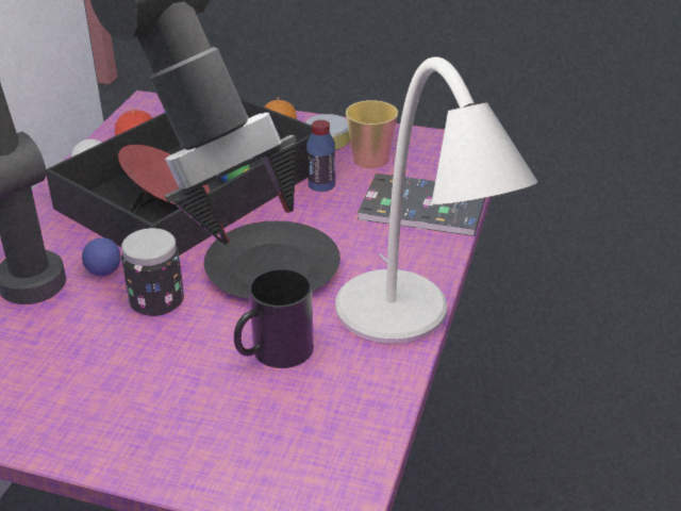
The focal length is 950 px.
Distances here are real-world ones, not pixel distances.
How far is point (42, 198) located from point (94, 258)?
277mm

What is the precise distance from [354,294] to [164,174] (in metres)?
0.45

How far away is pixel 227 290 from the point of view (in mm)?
1343

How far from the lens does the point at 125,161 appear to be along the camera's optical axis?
151.9 centimetres

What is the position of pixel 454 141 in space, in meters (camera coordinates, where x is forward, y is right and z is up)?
(0.973, 0.116, 0.116)

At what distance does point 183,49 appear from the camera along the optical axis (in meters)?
0.82

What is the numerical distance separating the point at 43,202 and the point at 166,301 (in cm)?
39.2

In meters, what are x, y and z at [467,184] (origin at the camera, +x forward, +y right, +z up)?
(0.957, 0.127, 0.071)

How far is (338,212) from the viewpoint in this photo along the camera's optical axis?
60.53 inches

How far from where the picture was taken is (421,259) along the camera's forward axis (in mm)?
1432

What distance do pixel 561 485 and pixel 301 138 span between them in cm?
84.7

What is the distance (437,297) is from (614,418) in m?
0.87

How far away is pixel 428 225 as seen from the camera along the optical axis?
1492 mm

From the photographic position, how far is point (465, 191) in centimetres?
95.7

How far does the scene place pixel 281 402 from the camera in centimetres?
118.4

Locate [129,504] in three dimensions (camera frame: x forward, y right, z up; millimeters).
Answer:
(1068, -238, -281)

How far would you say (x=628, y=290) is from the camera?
2.38 meters

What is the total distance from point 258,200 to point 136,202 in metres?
0.20
